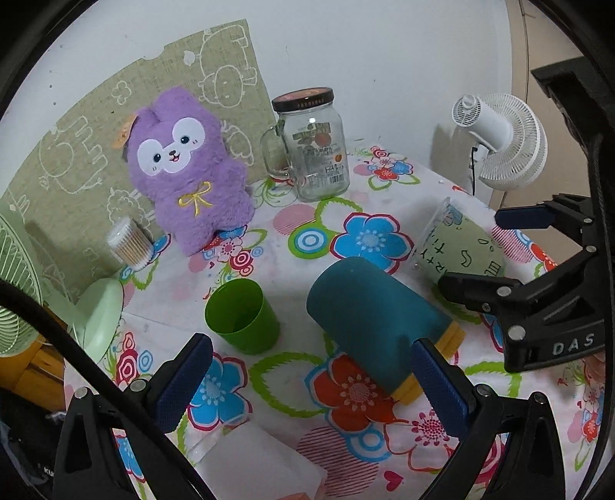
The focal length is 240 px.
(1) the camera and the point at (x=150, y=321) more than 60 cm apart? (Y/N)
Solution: N
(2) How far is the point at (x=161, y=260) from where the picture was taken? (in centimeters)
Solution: 30.8
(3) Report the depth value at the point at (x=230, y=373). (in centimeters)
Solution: 18.7
